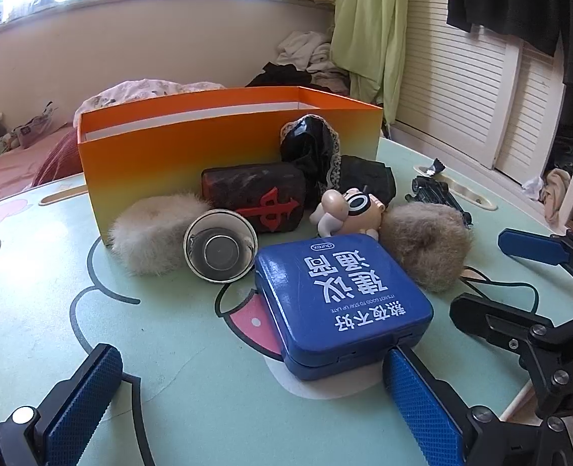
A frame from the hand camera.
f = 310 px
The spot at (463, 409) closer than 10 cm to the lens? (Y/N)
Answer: Y
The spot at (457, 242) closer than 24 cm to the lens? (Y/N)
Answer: Y
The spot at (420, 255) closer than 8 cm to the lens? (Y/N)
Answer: N
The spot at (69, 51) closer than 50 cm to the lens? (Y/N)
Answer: N
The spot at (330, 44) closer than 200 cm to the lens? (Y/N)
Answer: Y
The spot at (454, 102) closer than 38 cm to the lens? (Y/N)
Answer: N
